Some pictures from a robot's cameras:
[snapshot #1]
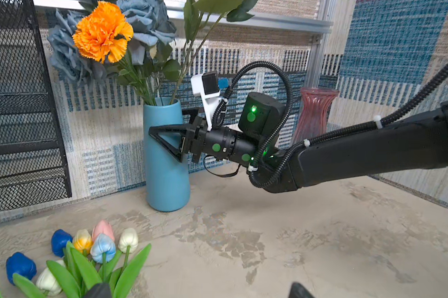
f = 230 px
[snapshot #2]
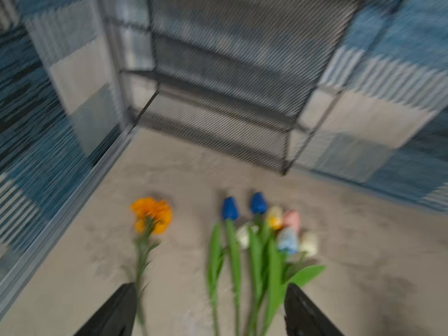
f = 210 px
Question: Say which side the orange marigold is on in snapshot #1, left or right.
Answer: left

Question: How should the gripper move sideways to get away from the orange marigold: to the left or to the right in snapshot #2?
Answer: right

